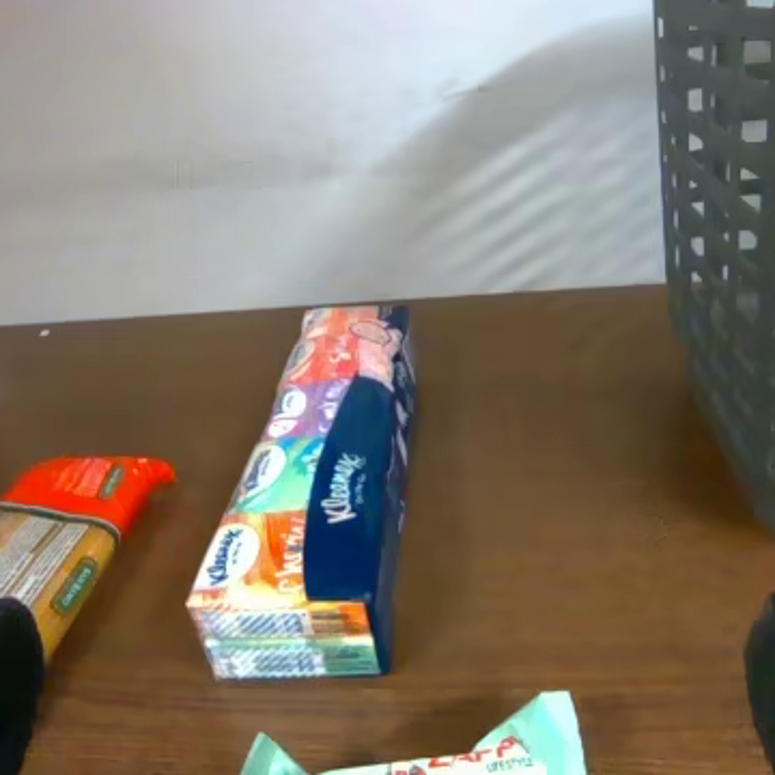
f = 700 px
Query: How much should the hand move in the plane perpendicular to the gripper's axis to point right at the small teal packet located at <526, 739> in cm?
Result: 3.6 cm to the right, 11.4 cm down
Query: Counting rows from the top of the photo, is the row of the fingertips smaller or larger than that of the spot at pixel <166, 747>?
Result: smaller
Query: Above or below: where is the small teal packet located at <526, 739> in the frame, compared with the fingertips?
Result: below
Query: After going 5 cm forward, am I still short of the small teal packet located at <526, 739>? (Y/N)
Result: Y
